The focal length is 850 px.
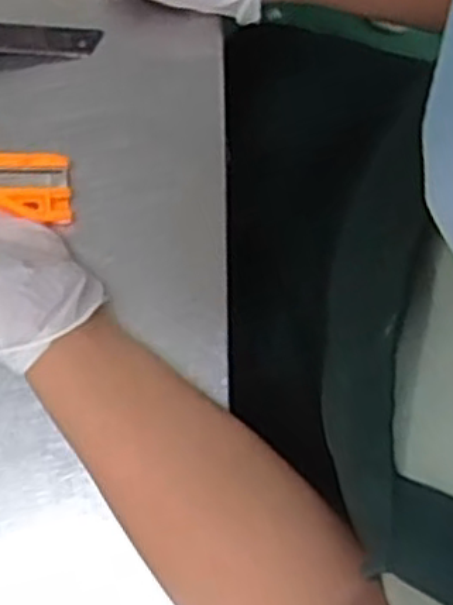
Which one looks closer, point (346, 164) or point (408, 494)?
point (408, 494)

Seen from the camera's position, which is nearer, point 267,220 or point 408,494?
point 408,494

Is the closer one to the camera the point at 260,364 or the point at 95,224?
the point at 95,224

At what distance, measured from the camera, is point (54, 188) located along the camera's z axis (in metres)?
0.479

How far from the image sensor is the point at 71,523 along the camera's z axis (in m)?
0.457

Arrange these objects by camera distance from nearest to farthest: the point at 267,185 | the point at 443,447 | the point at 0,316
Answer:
the point at 443,447 < the point at 0,316 < the point at 267,185

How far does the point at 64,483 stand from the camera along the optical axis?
45.9cm

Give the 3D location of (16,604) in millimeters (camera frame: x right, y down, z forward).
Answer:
(-107, 154, 447)

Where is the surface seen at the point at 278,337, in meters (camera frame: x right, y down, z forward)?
(0.039, 0.026, 0.640)

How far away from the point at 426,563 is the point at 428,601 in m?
0.011

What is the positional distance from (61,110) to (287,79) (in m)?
0.234

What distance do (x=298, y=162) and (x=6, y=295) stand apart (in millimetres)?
288

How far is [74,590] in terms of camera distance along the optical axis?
0.452m

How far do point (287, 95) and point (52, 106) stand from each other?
0.748ft

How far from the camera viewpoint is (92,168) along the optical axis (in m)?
0.494

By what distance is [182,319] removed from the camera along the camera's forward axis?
478 millimetres

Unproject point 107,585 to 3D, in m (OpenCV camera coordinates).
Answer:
(-0.062, 0.147, 0.454)

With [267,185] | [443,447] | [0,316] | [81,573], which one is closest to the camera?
[443,447]

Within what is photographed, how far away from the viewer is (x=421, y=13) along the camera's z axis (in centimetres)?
49.7

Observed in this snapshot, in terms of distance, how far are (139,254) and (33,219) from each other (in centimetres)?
6.2

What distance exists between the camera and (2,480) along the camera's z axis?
0.456 m

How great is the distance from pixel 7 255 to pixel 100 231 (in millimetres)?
80

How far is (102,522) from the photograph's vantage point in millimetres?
461
